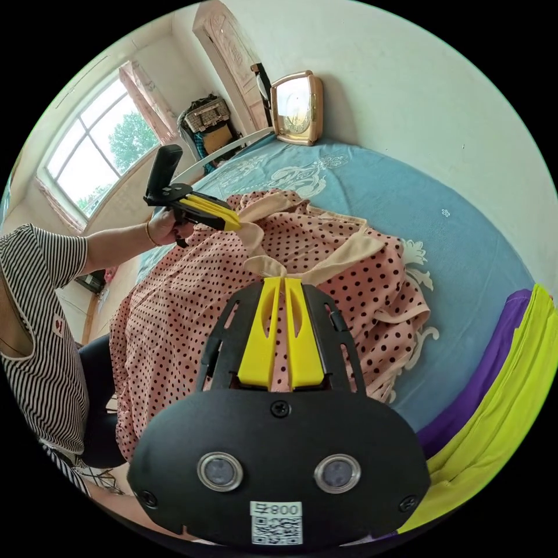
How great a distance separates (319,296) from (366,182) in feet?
1.591

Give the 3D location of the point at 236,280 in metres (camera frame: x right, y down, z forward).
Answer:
(-0.096, -0.009, 0.342)

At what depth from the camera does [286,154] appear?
67.6 centimetres

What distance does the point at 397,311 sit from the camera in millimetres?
208

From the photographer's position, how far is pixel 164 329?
0.330m

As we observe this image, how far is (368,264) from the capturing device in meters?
0.232

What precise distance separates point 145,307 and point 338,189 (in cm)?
67.9

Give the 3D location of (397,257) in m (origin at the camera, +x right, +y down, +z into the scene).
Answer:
(0.174, -0.040, 0.206)

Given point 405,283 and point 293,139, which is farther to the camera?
point 293,139

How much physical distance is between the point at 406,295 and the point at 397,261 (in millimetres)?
55

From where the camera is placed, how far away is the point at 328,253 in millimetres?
301

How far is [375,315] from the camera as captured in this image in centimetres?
21.1

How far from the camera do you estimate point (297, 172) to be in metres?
0.538

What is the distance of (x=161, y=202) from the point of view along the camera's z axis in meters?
0.195

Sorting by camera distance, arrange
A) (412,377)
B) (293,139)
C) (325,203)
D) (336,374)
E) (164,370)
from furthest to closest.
(293,139) > (325,203) > (164,370) > (412,377) > (336,374)

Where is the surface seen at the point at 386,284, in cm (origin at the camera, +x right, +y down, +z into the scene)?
(15.5, 0.0, 21.2)

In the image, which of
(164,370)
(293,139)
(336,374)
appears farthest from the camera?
(293,139)

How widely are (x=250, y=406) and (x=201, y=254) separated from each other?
471 millimetres

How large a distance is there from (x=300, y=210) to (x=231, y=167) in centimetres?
77.8

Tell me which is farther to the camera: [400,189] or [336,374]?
[400,189]

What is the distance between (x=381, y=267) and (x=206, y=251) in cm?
43.5

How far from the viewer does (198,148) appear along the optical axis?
184.0 cm

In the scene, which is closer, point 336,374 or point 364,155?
point 336,374
